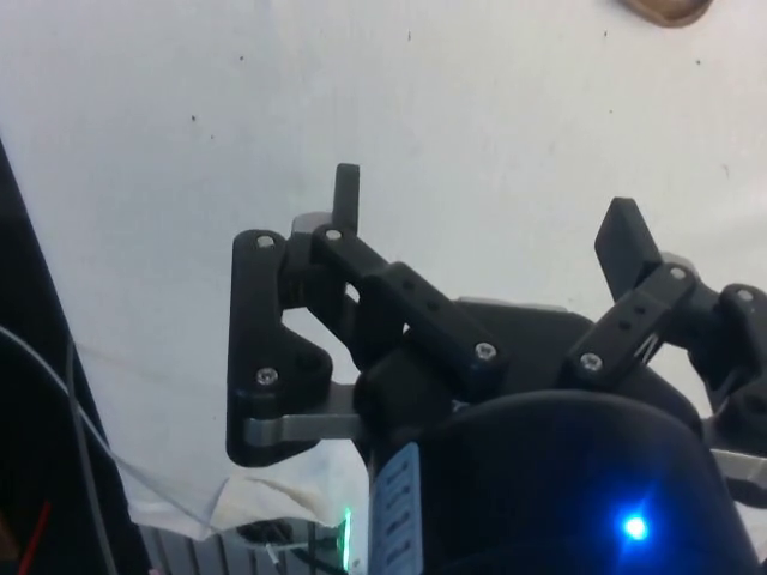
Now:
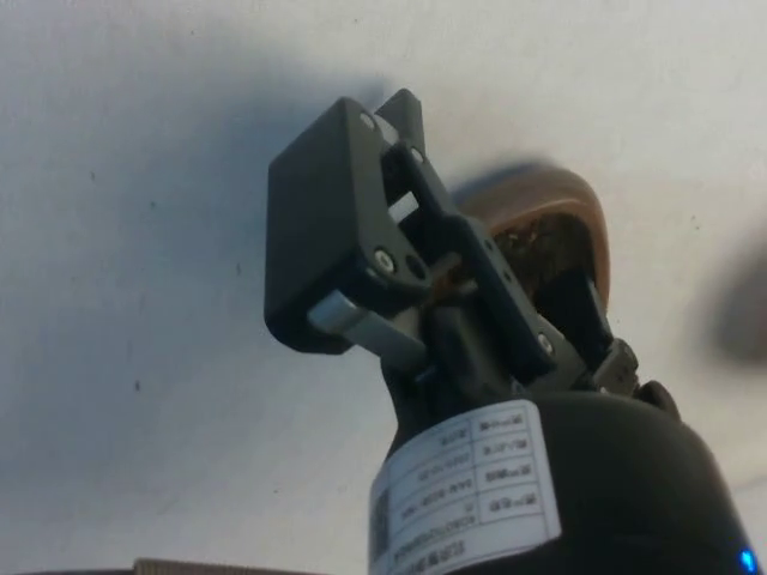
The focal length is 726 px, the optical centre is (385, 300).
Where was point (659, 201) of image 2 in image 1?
out of view
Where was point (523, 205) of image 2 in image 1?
out of view
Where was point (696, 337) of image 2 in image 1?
out of view
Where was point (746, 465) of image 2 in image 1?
out of view
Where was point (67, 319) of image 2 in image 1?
out of view
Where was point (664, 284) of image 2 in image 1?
out of view
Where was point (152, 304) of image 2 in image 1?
out of view
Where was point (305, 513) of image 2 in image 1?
[501, 173]
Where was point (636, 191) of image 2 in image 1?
out of view
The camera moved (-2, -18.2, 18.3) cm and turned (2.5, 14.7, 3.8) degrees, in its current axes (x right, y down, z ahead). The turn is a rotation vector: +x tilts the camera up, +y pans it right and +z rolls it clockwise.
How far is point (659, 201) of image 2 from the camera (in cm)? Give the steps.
In image 1: out of view, so can't triangulate
Estimated depth ≈ 28.7 cm
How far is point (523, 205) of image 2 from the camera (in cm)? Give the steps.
In image 1: out of view, so can't triangulate
Estimated depth ≈ 24.5 cm
